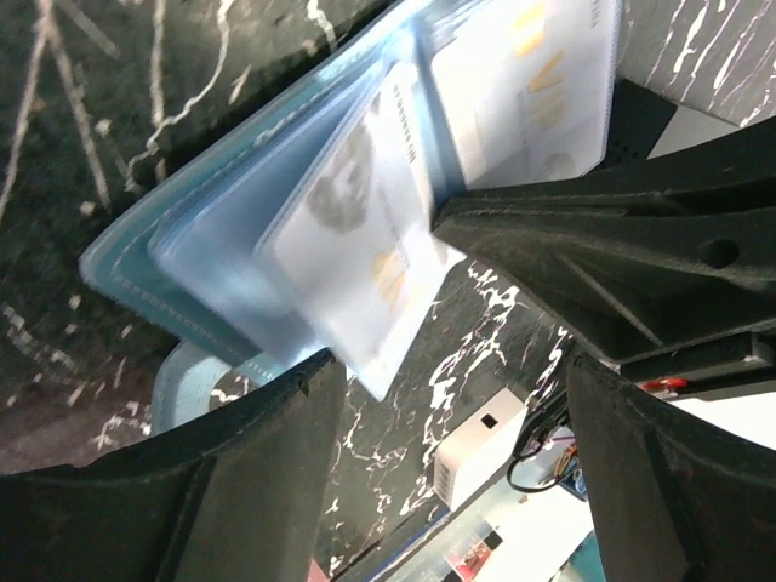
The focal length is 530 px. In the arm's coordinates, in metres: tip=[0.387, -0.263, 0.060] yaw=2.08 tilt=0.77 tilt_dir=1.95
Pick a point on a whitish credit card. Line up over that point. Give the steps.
Whitish credit card: at (523, 69)
Going straight down, the gripper lands at: (399, 307)
Gap right in the image ≈ 0.051 m
Gap up in the image ≈ 0.054 m
Image right, in the arm's axes = (cos(yaw), sin(yaw)) = (cos(2.08), sin(2.08)) = (-0.487, 0.873)
Image up, in the arm's axes = (-sin(yaw), cos(yaw)) = (-0.873, -0.487)
Move = gap right × image right + gap up × image up = 0.051 × (-0.487, 0.873) + 0.054 × (-0.873, -0.487) = (-0.072, 0.018) m
New position = tip + move = (0.387, -0.263) + (-0.072, 0.018) = (0.315, -0.245) m
Distance to move = √((-0.072)² + 0.018²) = 0.074 m
Lined up before the move (within 0.02 m)? 0.074 ≥ 0.02, so no
